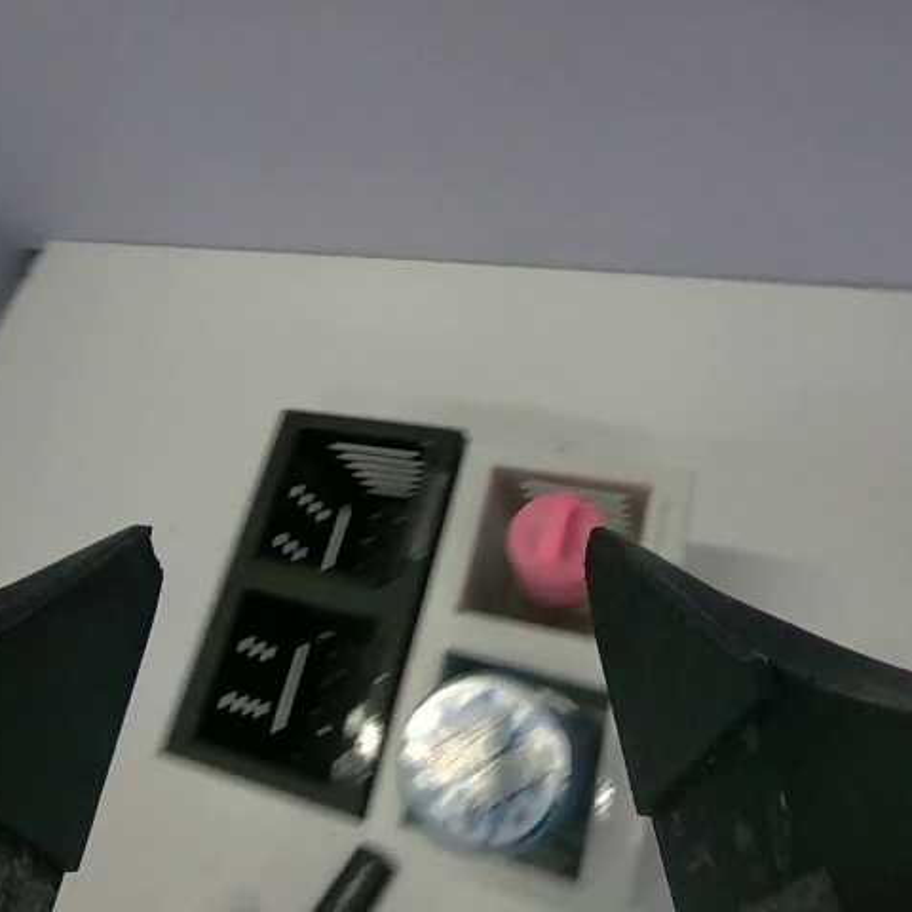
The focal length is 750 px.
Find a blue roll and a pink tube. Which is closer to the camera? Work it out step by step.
Blue roll: at (496, 760), depth ~ 27.2 cm
Pink tube: at (553, 548), depth ~ 31.0 cm
Depths: 27.2 < 31.0
Closer: blue roll
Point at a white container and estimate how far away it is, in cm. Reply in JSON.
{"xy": [671, 498], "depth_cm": 33.1}
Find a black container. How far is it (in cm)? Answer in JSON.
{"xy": [325, 608], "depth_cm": 35.9}
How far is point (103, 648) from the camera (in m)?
0.122
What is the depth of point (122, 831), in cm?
47.3
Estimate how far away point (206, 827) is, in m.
0.458
